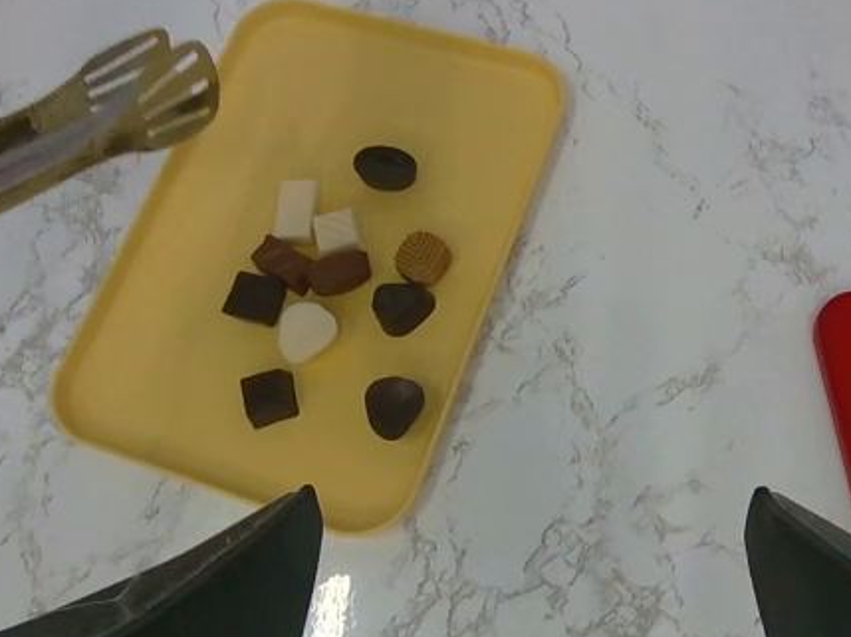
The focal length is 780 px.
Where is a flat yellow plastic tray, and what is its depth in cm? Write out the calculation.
Position in the image: (483, 126)
Endpoints: (217, 489), (401, 22)
Size in the image = sqrt((401 - 217)^2 + (489 - 22)^2) = 502 px
Actual size ≈ 31.0 cm
Depth = focal length * actual size / size in the image = 780 * 31.0 / 502 = 48.2 cm
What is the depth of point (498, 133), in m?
0.468
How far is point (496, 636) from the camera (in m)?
0.391
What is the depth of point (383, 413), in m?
0.402
